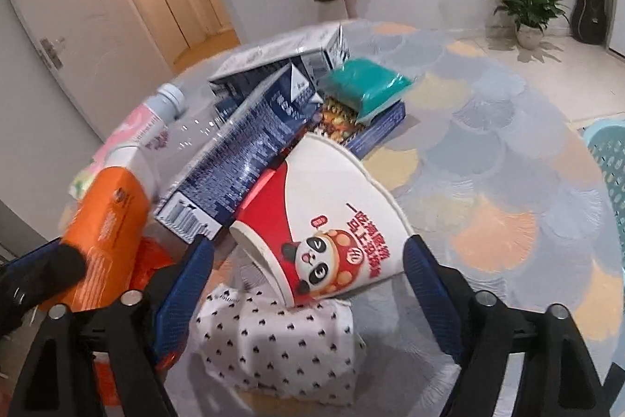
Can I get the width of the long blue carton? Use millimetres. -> ~36 millimetres.
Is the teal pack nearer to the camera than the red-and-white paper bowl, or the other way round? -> The red-and-white paper bowl.
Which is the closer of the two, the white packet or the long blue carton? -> The white packet.
